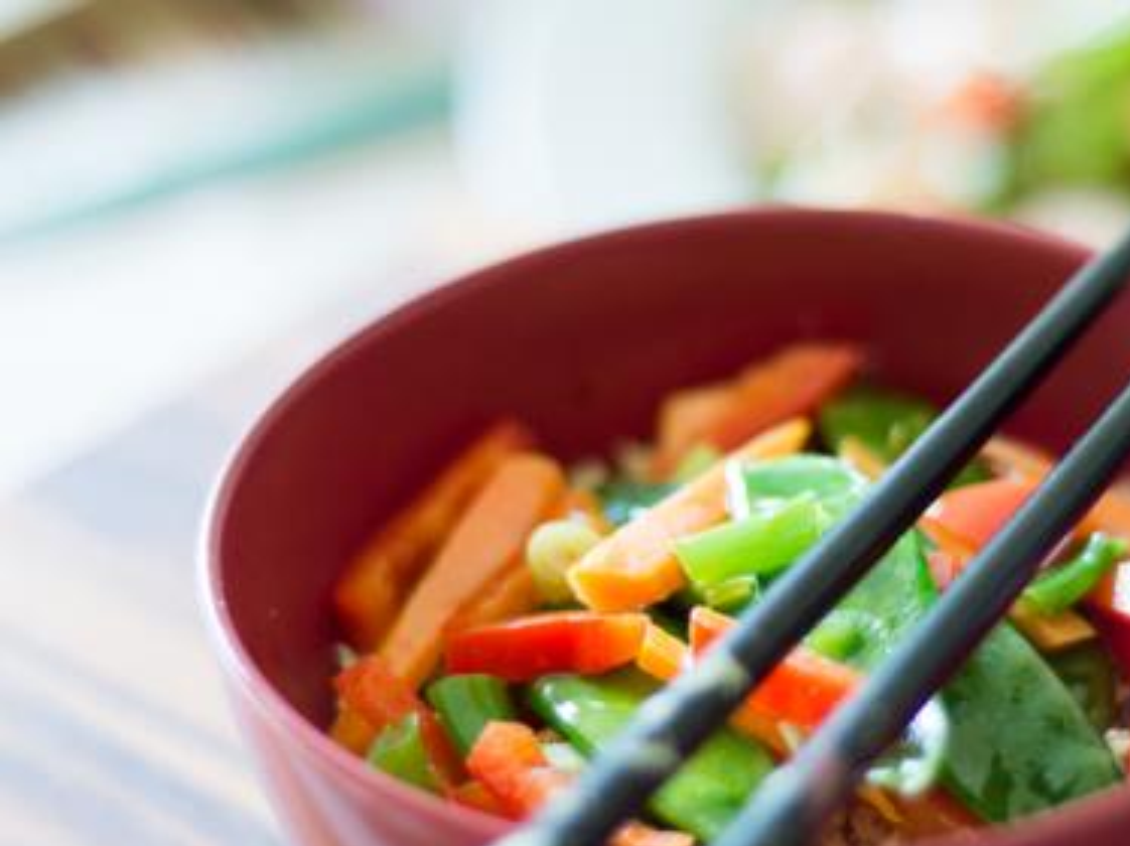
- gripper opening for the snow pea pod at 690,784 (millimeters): 14
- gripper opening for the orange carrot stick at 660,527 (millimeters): 10
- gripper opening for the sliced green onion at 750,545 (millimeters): 7
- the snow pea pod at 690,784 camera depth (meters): 0.336
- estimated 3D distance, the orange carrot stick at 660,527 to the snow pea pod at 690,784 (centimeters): 4.8
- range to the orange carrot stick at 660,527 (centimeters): 37.4
